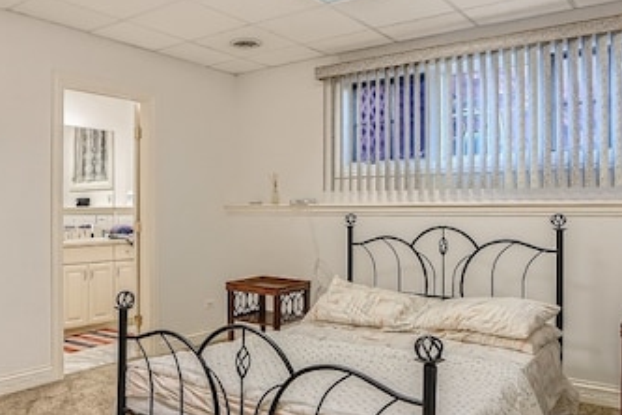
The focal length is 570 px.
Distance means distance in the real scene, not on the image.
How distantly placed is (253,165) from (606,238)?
3123 millimetres

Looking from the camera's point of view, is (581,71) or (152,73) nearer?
(581,71)

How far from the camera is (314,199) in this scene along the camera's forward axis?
5.20 m

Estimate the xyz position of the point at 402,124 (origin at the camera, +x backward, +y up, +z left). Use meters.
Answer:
(-4.71, 0.68, -0.73)

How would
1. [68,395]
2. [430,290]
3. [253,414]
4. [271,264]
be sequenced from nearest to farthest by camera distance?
1. [253,414]
2. [68,395]
3. [430,290]
4. [271,264]

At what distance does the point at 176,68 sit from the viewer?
509cm

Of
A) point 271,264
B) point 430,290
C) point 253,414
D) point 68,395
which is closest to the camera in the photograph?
point 253,414

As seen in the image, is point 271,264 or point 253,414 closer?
point 253,414

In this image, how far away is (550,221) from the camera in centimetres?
403

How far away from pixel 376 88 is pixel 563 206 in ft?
5.71

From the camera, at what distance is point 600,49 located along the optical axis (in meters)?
3.89

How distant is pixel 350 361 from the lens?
113 inches

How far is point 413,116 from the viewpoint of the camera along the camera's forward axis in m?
4.65

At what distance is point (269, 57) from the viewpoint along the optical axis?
5.09 m

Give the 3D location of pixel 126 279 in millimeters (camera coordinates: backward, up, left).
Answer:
(-6217, -806, 2093)

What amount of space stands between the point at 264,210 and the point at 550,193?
246cm

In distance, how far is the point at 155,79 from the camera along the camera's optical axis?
4876 millimetres

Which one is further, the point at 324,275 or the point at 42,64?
the point at 324,275

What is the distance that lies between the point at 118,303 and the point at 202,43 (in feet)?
9.18

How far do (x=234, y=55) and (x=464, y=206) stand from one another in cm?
236

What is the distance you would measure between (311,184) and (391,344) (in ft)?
7.19

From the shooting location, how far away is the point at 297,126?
5313 mm

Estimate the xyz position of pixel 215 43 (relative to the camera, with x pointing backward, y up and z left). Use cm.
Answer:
(-463, 136, 81)
